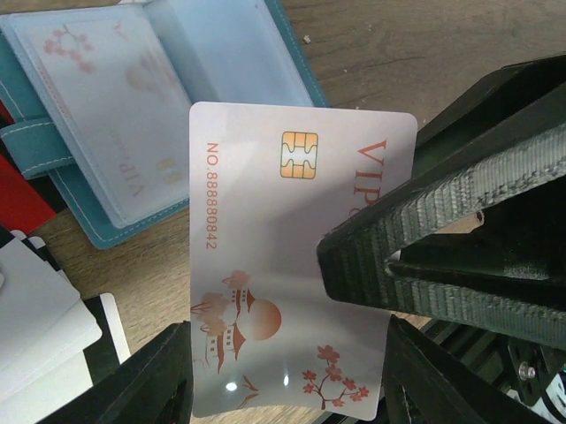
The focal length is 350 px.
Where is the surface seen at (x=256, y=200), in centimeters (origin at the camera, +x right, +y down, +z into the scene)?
(-0.8, -0.3, 8.6)

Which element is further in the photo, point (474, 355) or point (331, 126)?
point (474, 355)

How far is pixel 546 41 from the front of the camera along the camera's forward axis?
39.5cm

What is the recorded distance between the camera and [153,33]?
171mm

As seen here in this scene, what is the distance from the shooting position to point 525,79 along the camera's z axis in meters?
0.089

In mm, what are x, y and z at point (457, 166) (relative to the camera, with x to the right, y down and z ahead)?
(34, -10, 69)

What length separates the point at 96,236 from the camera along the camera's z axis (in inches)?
6.18

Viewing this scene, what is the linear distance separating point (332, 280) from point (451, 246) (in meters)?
0.045

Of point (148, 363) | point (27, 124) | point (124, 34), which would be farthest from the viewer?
point (124, 34)

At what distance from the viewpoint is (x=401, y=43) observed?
0.278 meters

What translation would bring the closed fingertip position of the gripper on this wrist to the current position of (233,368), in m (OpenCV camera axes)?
(-0.015, 0.008, 0.000)

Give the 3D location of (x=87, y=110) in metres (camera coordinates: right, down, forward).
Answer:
(-0.086, -0.045, 0.148)

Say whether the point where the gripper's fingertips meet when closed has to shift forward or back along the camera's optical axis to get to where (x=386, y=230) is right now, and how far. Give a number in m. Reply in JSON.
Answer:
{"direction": "back", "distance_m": 0.021}

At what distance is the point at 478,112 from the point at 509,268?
0.046 metres

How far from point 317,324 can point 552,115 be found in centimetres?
6.9

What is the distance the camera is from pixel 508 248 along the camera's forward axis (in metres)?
0.104

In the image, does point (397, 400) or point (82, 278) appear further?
point (82, 278)

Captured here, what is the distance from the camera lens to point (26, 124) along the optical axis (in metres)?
0.141

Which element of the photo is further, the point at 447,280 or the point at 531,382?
the point at 531,382

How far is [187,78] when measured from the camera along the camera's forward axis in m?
0.179

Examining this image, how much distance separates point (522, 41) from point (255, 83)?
0.343 metres

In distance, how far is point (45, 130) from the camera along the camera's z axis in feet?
0.470

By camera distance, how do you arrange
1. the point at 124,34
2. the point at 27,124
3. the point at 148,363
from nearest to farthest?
the point at 148,363 → the point at 27,124 → the point at 124,34

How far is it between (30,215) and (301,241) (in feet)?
0.432

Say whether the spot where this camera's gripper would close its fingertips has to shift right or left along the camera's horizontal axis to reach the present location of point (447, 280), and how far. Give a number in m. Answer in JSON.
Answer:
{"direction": "right", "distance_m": 0.036}

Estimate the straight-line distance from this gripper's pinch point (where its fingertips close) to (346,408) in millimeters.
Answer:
26

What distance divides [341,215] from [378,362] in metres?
0.042
